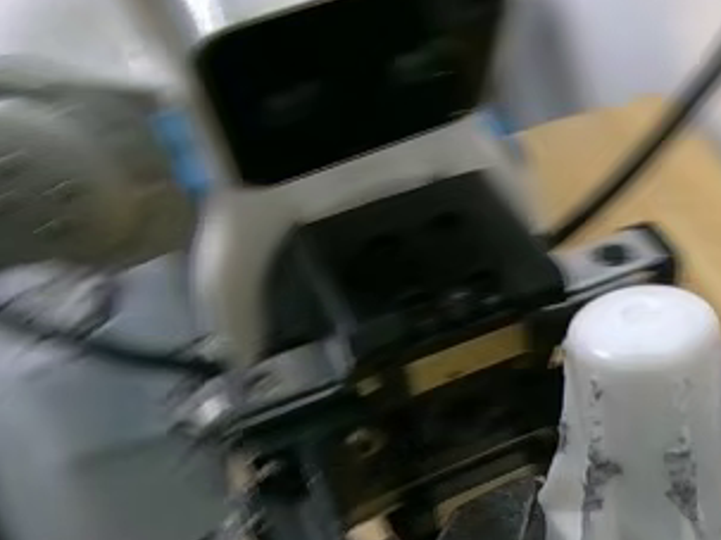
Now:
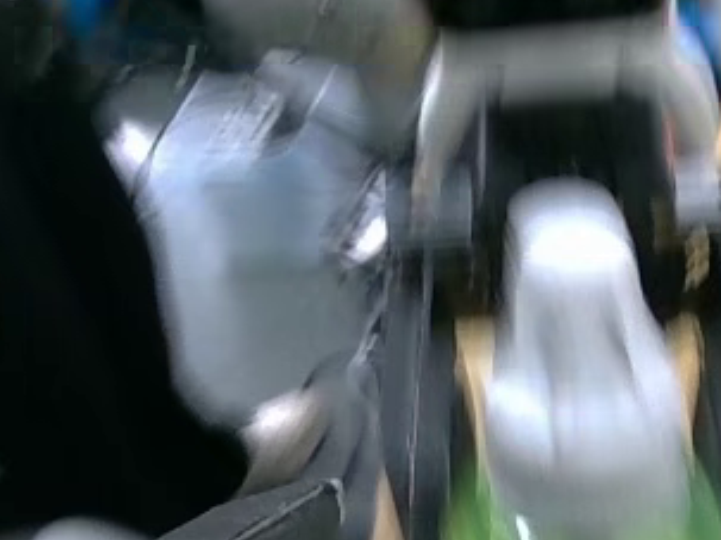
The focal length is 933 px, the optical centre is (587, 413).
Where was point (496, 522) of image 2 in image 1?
moved
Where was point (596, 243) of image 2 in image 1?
moved
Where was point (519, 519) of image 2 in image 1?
moved
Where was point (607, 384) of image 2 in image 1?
moved
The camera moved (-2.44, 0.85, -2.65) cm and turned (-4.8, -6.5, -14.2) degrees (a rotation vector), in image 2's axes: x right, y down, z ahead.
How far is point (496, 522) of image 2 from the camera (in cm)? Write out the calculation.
Match in image 1: it moved, so can't triangulate
Estimated depth ≈ 13.9 cm
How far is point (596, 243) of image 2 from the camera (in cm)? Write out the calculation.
Match in image 1: it moved, so can't triangulate
Estimated depth ≈ 12.8 cm
